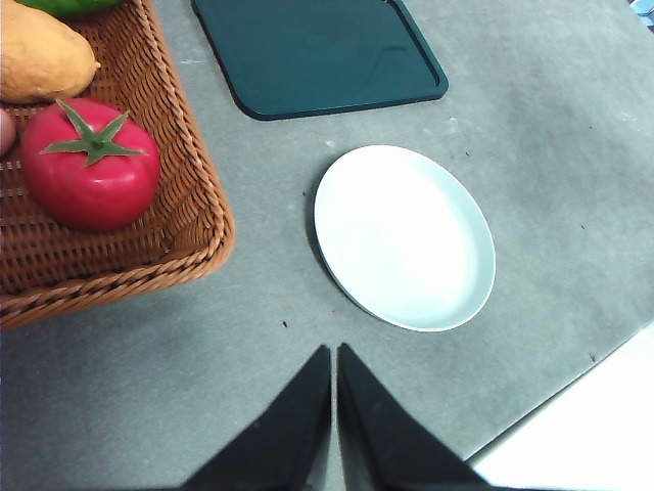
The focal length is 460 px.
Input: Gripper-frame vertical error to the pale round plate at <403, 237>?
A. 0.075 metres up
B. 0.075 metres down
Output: B. 0.075 metres down
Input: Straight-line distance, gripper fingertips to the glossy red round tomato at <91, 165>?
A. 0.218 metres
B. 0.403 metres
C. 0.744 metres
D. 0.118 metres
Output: A. 0.218 metres
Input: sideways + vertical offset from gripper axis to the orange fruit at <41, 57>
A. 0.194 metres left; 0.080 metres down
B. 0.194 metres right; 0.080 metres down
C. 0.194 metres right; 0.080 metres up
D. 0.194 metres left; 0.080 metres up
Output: D. 0.194 metres left; 0.080 metres up
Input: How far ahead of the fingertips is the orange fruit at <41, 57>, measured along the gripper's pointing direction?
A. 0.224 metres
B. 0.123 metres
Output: A. 0.224 metres
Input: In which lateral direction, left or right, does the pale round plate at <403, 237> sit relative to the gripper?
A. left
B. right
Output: B. right
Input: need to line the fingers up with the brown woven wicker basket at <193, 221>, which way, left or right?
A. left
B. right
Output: A. left
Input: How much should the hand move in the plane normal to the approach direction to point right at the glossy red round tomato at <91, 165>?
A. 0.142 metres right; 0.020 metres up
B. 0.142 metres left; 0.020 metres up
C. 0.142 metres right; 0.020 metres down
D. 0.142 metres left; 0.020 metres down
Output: B. 0.142 metres left; 0.020 metres up
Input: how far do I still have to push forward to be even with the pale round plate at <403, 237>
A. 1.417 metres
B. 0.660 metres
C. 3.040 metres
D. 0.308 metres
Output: D. 0.308 metres
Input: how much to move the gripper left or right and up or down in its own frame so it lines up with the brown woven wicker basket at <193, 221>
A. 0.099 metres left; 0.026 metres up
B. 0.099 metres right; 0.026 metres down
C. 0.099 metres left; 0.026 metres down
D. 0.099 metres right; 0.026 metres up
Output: C. 0.099 metres left; 0.026 metres down
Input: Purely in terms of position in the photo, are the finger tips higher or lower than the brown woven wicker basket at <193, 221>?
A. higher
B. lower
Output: B. lower
